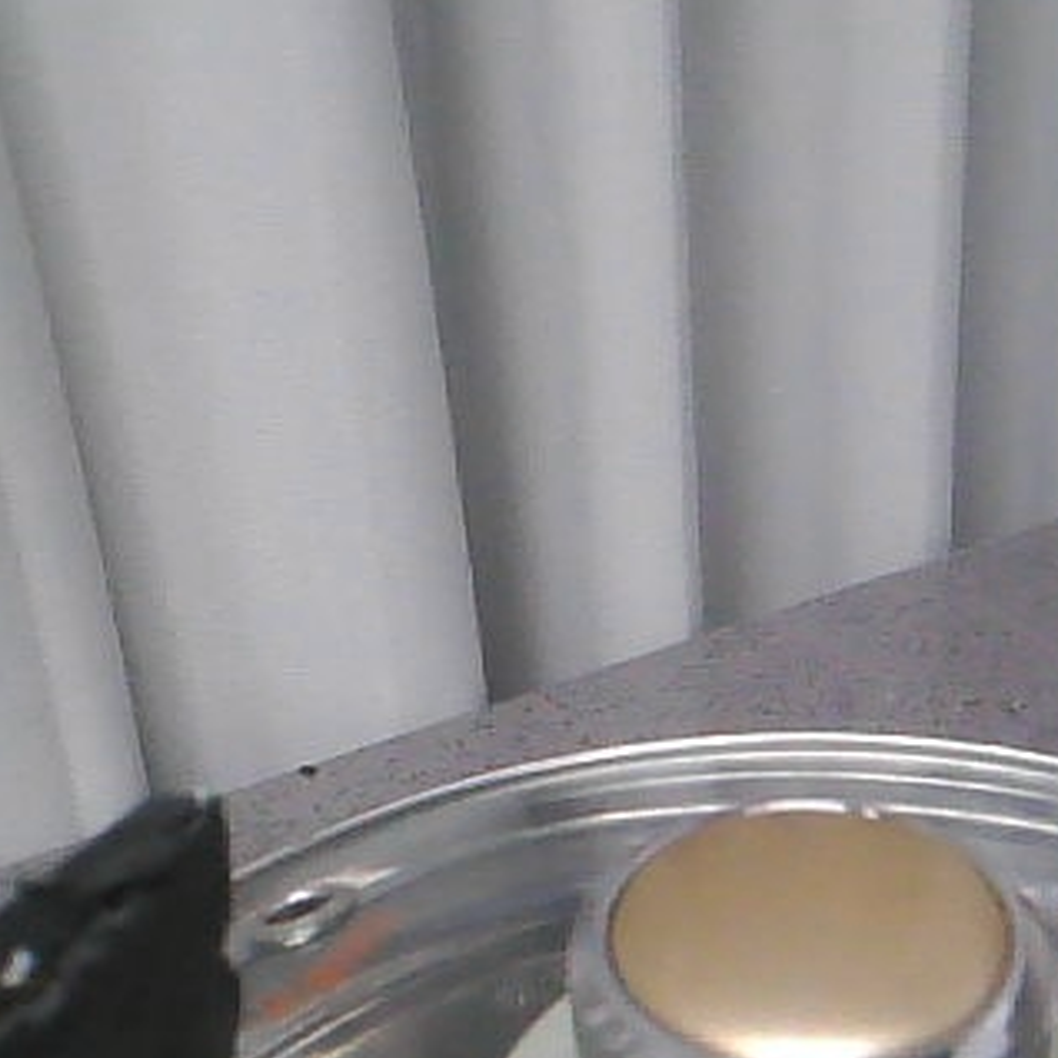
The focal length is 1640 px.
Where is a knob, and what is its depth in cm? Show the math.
Location: (810, 1029)
Edges: (580, 1044), (1046, 1044)
Apparent size = 1046 − 580 = 466 px
Physical size ≈ 4.4 cm
Depth = focal length × physical size / apparent size = 1640 × 4.4 / 466 = 15.5 cm
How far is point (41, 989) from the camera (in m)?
0.08
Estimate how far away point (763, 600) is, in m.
0.67
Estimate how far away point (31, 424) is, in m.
0.48
